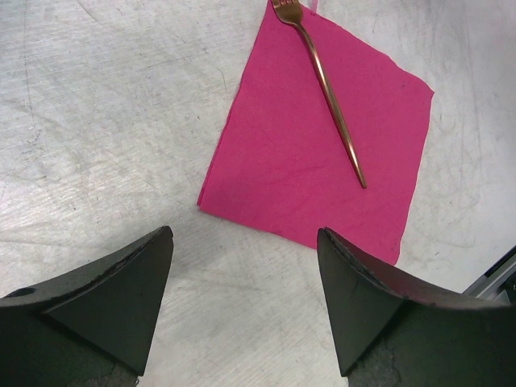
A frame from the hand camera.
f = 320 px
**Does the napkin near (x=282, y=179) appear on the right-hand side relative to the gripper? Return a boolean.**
True

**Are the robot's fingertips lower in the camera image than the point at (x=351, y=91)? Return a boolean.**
True

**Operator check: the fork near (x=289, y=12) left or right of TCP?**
Right

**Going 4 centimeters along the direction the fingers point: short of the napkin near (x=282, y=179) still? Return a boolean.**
True

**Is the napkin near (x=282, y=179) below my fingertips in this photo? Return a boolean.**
False

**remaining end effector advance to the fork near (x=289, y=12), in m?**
0.211 meters

